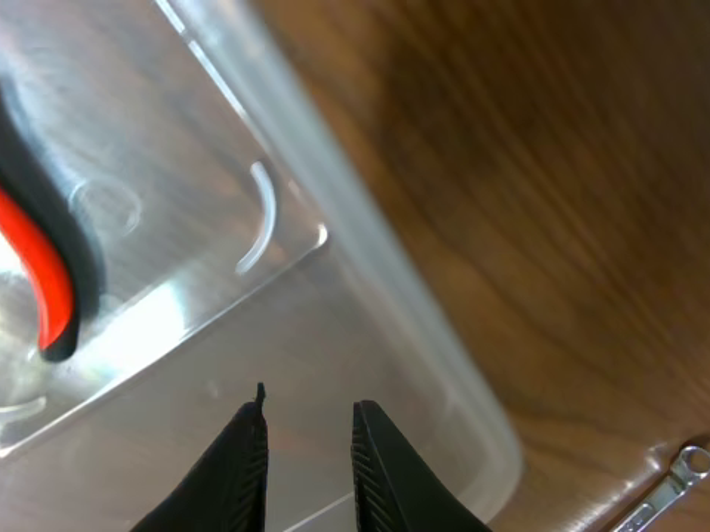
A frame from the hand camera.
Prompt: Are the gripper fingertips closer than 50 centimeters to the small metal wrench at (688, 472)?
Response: Yes

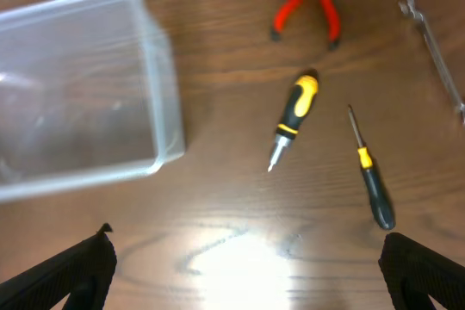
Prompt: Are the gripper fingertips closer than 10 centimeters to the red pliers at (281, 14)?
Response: No

